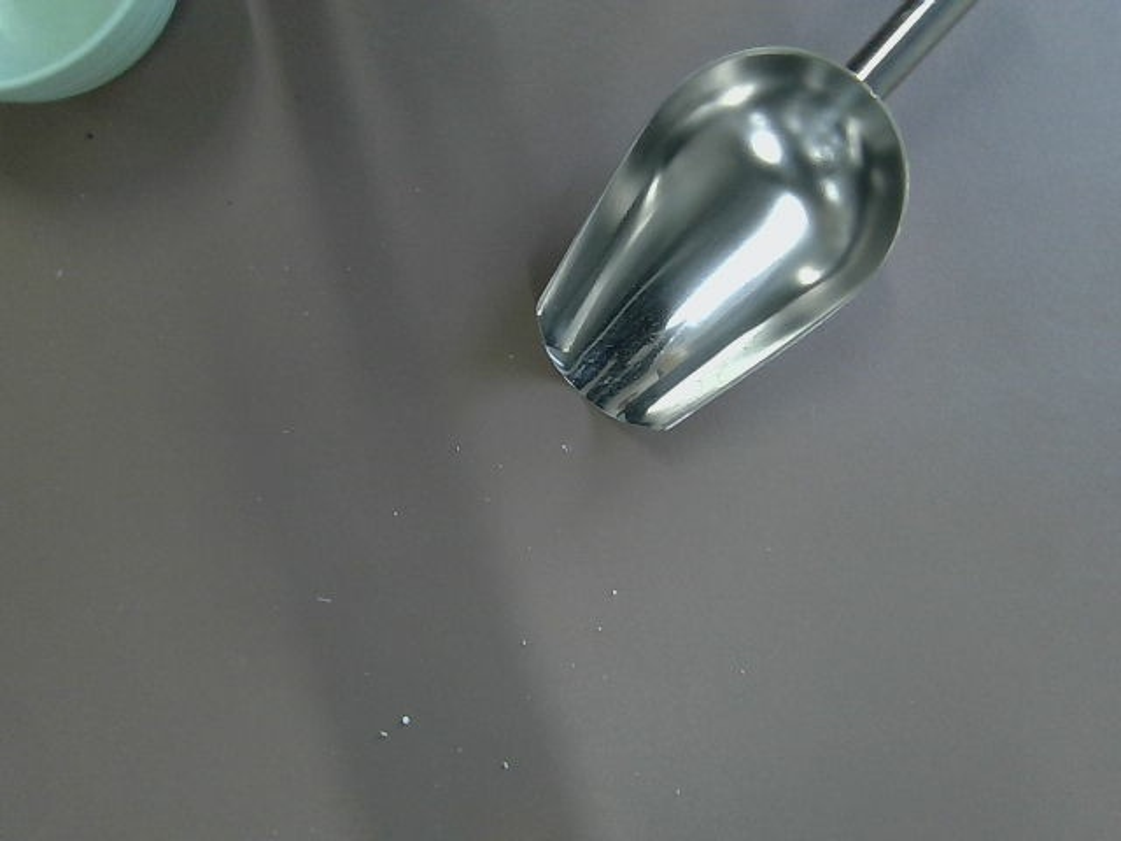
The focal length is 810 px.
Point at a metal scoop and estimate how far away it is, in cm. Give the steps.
Position in the image: (736, 246)
Edges: (654, 114), (877, 267)
Size in pixels = sqrt((877 - 654)^2 + (267 - 114)^2) = 270 px
Physical size ≈ 10.2 cm
Distance from the camera = focal length * physical size / size in pixels = 810 * 10.2 / 270 = 30.6 cm
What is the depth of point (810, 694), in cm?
32.9
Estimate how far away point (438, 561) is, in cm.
33.4
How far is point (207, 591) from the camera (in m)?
0.338
